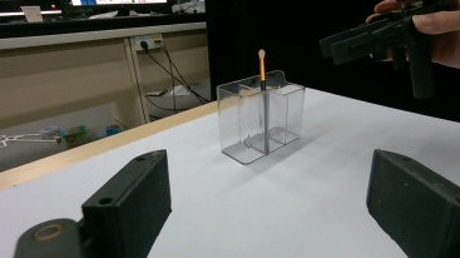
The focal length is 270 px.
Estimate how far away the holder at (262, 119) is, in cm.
39.5
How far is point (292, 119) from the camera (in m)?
0.415
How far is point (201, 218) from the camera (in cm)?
29.1
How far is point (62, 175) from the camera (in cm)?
36.2
